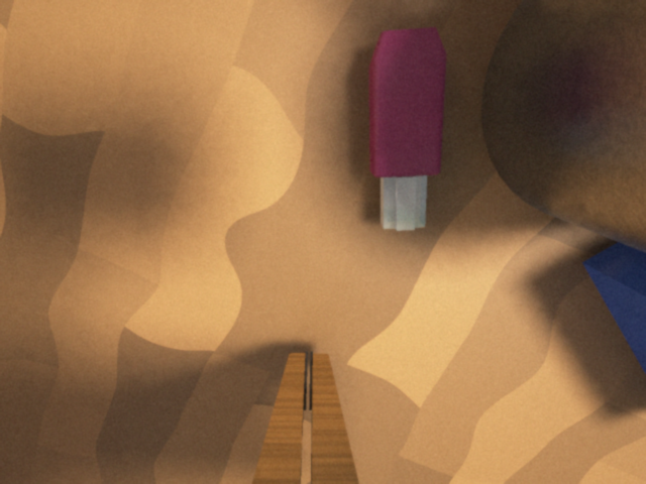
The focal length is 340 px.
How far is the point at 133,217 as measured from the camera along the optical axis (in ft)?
0.358

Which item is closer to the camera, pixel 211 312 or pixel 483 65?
pixel 483 65

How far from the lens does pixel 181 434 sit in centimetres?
13.7

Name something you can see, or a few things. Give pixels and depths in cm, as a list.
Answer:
- plug (406, 121): 8.4 cm

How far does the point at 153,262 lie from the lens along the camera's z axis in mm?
114

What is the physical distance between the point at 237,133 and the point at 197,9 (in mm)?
33

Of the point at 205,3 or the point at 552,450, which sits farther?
the point at 552,450

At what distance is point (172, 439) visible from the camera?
0.138 m

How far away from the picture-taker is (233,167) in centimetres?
10.3

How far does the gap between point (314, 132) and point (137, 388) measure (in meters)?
0.117

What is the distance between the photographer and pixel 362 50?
91mm

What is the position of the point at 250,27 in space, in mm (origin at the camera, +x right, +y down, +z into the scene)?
(-19, -58, 91)

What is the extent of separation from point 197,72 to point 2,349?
0.417 ft

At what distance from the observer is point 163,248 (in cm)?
11.2

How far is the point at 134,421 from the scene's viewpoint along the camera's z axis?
0.136 metres

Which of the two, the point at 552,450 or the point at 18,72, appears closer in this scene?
the point at 18,72

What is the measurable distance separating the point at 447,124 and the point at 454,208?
0.97 inches

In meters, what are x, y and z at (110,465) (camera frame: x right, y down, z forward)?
(-0.090, 0.095, 0.144)
